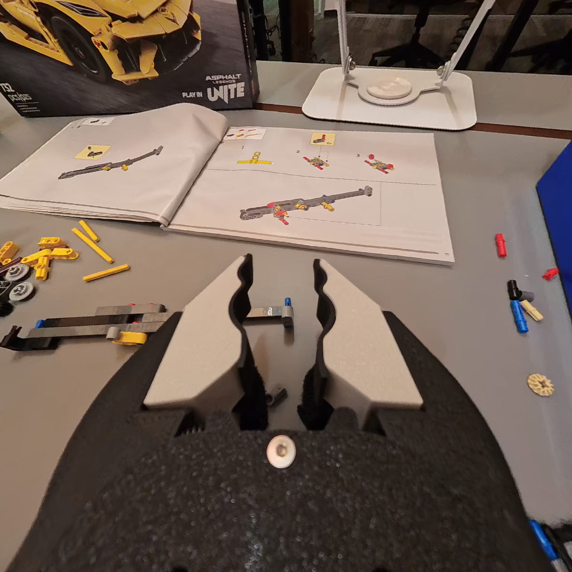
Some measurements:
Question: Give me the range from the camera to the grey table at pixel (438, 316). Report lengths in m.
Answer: The camera is 0.179 meters from the grey table at pixel (438, 316).

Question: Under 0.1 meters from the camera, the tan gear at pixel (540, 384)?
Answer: no

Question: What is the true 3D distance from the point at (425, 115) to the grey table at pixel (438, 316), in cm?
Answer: approx 28.8 centimeters

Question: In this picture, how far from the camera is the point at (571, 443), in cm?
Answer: Somewhere near 13.6 centimeters.

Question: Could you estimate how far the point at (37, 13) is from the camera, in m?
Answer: Approximately 0.287 meters.

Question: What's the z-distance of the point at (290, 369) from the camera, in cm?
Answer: I'd say 16.7 centimeters.

